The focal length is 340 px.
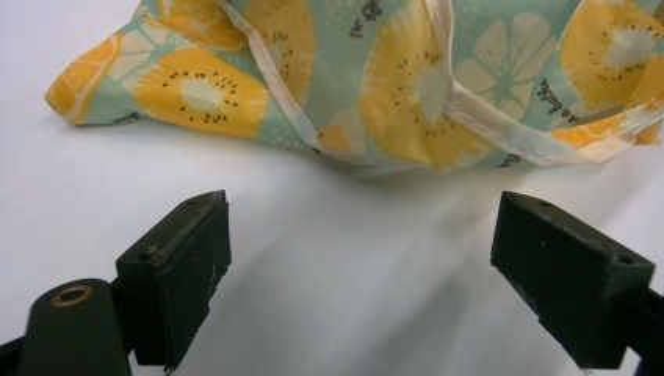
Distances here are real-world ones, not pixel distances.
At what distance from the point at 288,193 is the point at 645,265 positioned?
96mm

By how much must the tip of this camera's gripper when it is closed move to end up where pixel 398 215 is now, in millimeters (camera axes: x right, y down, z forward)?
(14, 2, 7)

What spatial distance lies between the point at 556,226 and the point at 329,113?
66 millimetres

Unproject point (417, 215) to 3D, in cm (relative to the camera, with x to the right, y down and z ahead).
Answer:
(3.0, 1.0, 12.1)

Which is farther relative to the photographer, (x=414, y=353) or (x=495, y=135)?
(x=414, y=353)

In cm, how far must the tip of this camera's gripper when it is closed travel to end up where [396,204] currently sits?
1.7

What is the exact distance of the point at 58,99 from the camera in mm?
126

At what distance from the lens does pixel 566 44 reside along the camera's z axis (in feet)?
0.423

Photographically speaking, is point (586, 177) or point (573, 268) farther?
point (586, 177)

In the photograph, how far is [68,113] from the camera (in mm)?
128

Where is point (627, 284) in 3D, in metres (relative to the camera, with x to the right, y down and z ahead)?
(0.053, 0.017, 0.061)

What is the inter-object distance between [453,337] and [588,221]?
70 millimetres

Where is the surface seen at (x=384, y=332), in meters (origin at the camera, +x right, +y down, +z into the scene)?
(0.016, 0.044, 0.102)

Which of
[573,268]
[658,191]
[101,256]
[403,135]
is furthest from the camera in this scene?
[658,191]

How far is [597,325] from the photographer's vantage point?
0.064 metres

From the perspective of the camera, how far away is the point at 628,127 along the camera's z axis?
0.103 meters

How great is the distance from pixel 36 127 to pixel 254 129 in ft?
0.296

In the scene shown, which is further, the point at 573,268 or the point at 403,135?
the point at 403,135

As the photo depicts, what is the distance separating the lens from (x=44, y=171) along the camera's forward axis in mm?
124

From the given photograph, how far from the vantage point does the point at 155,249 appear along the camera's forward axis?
2.51 inches

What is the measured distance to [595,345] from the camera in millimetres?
65

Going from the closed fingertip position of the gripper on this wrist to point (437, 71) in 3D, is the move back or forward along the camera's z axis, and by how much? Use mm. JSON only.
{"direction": "back", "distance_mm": 33}

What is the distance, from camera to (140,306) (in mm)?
62

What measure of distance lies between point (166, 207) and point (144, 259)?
0.201 ft

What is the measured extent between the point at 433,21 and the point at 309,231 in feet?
0.239

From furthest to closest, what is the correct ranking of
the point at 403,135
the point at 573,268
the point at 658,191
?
the point at 658,191, the point at 403,135, the point at 573,268

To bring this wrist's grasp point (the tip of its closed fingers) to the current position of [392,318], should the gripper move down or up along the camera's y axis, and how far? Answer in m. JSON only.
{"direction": "down", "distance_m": 0.033}
